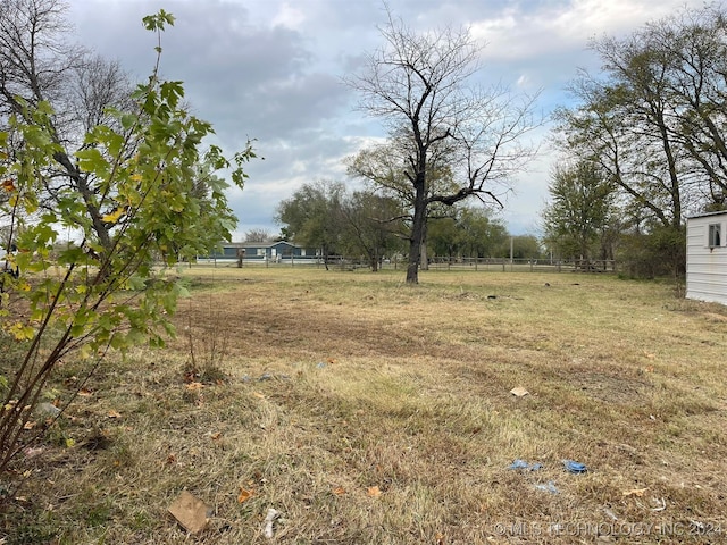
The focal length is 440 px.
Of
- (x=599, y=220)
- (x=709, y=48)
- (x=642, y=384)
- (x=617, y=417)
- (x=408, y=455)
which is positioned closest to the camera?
(x=408, y=455)

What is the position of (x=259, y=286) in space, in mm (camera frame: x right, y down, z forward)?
(-4013, 548, 17031)

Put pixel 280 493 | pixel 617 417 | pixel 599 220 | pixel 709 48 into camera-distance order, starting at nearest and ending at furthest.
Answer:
pixel 280 493 → pixel 617 417 → pixel 709 48 → pixel 599 220

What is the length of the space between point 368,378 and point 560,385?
76.8 inches

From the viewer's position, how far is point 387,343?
6.65 m

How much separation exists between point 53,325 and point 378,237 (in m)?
34.6

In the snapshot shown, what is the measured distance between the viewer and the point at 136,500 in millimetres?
2215

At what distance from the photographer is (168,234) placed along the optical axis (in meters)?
1.66

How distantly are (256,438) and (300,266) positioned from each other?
43.4 m

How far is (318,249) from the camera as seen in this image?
4812cm

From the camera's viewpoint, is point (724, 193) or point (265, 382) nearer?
point (265, 382)

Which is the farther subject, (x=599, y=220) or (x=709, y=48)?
(x=599, y=220)

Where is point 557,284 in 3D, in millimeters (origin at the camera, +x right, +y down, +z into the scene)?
(9014, 555, 20531)

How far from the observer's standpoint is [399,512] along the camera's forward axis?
2215mm

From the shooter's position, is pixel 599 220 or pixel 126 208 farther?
pixel 599 220

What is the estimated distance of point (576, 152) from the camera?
77.5 ft

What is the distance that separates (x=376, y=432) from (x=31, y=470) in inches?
79.5

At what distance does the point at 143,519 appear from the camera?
6.84 ft

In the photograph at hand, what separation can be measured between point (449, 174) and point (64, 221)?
69.8 feet

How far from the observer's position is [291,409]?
345cm

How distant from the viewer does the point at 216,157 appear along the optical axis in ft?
7.26

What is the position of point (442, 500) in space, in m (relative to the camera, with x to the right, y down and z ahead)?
(0.42, 1.21, 2.35)

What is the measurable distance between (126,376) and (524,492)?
343 centimetres
